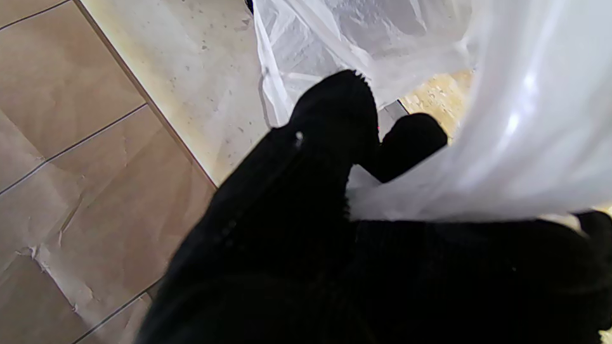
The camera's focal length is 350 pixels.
Prompt: Camera distance of the spot at pixel column 82, row 52 (meters)? Roughly is fine. Format: JSON
Response: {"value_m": 0.57}

Prompt: Camera distance of the spot at pixel column 245, row 123 (meters)? Roughly is fine. Format: JSON
Response: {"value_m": 0.56}

Prompt: Camera distance of the spot at pixel column 40, row 161 (meters)? Roughly is fine. Format: JSON
Response: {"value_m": 0.53}

Prompt: Camera distance of the spot at pixel column 149, row 92 (meters)? Roughly is fine. Format: JSON
Response: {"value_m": 0.56}

